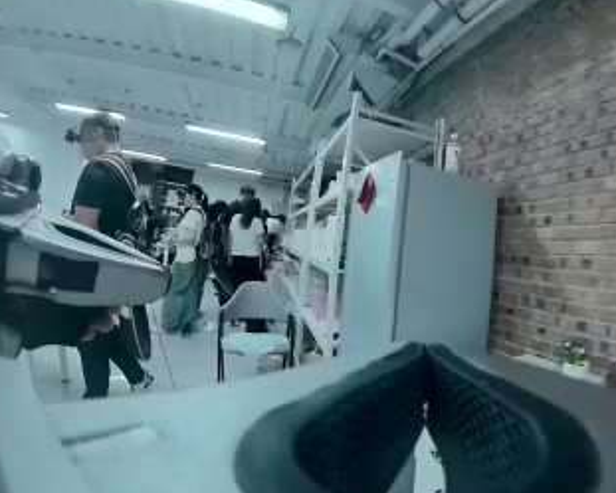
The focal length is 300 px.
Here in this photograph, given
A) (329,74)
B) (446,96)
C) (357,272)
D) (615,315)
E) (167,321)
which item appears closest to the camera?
(615,315)

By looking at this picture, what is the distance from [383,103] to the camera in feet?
8.635

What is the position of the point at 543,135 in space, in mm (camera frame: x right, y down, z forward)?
(978, -466, 949)

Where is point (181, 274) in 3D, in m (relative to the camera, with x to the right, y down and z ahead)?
(-1.561, 0.354, 3.909)

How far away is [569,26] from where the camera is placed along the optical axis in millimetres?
746

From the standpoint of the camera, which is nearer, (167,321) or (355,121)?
(355,121)

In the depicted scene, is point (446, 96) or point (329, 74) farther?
point (329, 74)

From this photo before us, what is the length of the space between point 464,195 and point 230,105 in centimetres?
430.6

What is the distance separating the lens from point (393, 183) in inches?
42.34

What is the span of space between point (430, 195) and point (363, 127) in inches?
32.96

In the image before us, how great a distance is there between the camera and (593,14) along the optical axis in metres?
0.618

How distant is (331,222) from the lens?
186.1cm

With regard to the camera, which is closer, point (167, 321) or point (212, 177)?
point (167, 321)

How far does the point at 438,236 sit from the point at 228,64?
10.736 feet

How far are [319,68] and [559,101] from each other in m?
2.144

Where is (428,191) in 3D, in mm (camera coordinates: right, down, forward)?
(456, -211, 1082)

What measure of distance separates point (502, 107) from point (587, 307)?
1.079m

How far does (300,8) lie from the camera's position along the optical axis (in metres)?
2.043

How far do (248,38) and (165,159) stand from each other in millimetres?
3718

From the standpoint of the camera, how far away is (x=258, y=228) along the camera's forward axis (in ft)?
13.058

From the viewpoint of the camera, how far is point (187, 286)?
3.925 meters

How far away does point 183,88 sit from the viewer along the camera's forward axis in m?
4.119

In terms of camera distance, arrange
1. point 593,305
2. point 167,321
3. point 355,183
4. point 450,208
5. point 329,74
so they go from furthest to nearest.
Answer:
point 167,321
point 329,74
point 355,183
point 450,208
point 593,305
